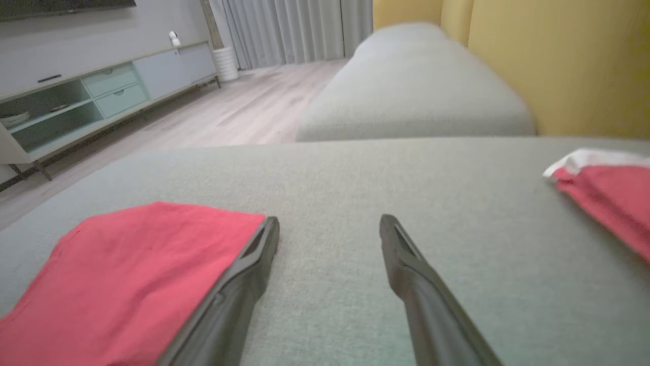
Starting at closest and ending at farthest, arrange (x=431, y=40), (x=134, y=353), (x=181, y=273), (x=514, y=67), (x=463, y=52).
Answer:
(x=134, y=353) → (x=181, y=273) → (x=514, y=67) → (x=463, y=52) → (x=431, y=40)

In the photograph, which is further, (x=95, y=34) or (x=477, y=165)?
(x=95, y=34)

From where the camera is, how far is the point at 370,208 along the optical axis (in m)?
0.254

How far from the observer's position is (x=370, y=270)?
0.654 ft

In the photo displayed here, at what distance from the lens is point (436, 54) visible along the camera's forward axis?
940 millimetres

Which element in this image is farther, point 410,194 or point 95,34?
point 95,34

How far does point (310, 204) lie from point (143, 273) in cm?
16.0

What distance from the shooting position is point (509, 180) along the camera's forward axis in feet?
0.867

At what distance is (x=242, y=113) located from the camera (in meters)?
1.967

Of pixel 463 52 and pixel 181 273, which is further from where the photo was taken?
pixel 463 52

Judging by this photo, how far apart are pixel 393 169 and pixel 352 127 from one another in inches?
12.40

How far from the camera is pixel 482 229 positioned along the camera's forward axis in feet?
0.707

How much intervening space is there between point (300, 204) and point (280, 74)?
321.3cm

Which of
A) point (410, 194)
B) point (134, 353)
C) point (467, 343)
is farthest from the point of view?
point (410, 194)

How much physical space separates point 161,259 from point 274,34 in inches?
161.53

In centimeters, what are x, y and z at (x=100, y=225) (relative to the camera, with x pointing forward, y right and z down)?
(23.4, -21.6, 2.1)

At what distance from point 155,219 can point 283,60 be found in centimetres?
405.9

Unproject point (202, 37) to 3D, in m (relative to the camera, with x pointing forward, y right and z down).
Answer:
(3.040, -1.514, -2.049)

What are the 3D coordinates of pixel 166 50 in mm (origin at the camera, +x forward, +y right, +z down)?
(2194, -1422, -1377)

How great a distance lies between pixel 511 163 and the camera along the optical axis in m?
0.294

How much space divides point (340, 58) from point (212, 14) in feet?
5.499

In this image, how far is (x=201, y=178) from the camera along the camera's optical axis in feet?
1.218

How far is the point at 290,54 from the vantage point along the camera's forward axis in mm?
3577
